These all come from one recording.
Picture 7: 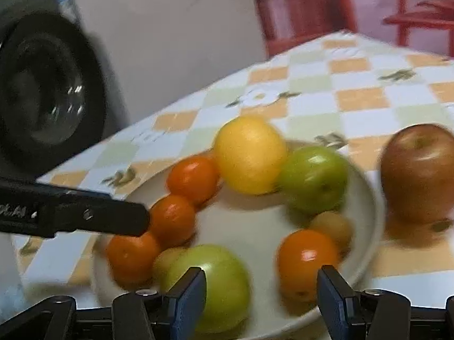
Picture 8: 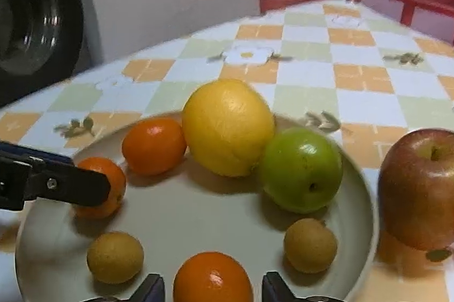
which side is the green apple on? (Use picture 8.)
Right

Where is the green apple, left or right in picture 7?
Right

